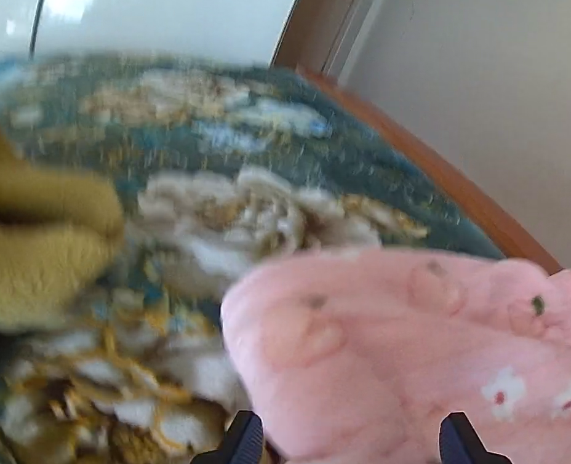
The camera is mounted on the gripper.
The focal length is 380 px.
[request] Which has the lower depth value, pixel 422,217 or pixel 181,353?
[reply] pixel 181,353
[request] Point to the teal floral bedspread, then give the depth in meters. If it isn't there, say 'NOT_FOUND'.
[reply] 169,173, 0.415 m
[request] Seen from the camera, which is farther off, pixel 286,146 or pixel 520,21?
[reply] pixel 520,21
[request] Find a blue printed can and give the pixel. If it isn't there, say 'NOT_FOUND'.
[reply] NOT_FOUND
